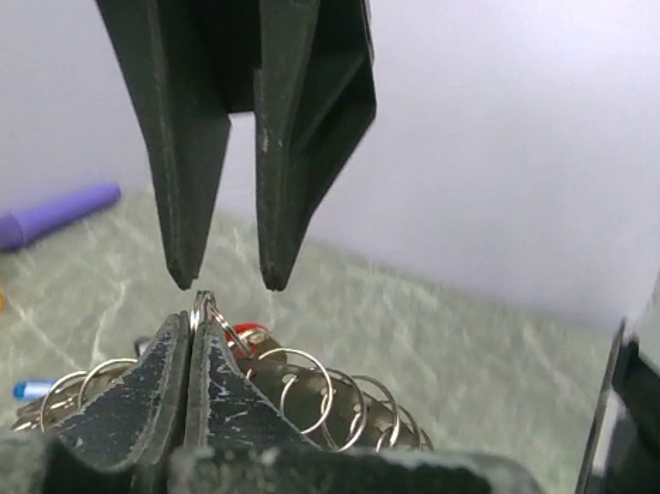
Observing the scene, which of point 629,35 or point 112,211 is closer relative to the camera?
point 629,35

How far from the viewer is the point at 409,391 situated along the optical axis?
0.613 m

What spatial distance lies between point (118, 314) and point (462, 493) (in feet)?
2.220

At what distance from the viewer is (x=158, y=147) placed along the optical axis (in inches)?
6.78

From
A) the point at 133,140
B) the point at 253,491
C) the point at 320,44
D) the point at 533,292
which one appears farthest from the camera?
the point at 133,140

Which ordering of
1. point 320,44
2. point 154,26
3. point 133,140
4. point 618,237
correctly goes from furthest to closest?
1. point 133,140
2. point 618,237
3. point 320,44
4. point 154,26

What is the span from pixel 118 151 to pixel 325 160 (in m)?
0.794

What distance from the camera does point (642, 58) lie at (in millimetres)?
664

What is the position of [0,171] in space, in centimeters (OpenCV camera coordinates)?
(-42.2, -9.8, 72.6)

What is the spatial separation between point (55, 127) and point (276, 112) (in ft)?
2.405

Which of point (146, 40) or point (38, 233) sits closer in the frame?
point (146, 40)

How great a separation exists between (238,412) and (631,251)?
2.406 ft

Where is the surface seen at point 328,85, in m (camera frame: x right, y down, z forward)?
(-0.001, -0.050, 0.191)

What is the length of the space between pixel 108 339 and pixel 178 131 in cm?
50.2

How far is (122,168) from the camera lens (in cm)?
93.3

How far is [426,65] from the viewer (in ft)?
2.475

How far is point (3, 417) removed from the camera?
0.499m

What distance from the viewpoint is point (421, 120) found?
2.560 feet

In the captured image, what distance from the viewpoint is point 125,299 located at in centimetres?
68.9

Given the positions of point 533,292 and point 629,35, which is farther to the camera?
point 533,292

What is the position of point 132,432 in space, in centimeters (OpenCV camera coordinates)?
(-2.6, 2.4, 7.6)

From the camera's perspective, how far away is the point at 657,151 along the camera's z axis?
0.689m

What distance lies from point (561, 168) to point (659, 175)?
0.298ft
